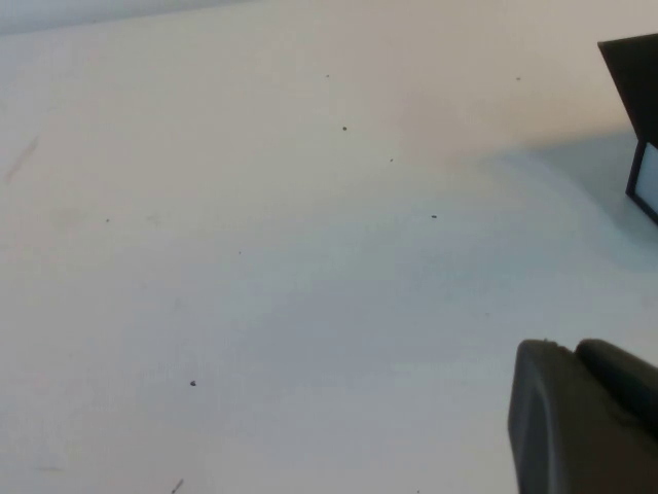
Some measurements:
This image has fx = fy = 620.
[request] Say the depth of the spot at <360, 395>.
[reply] 0.277 m
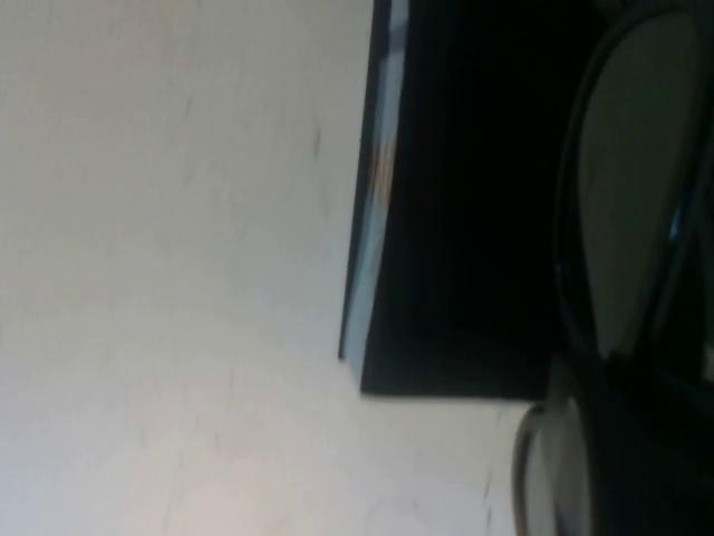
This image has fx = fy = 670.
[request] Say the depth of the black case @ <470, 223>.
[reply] 0.210 m
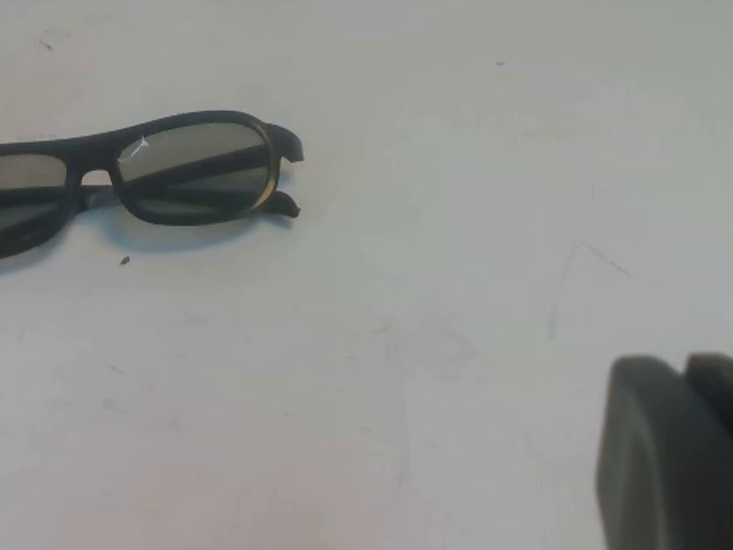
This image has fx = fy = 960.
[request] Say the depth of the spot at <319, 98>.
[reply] 0.422 m
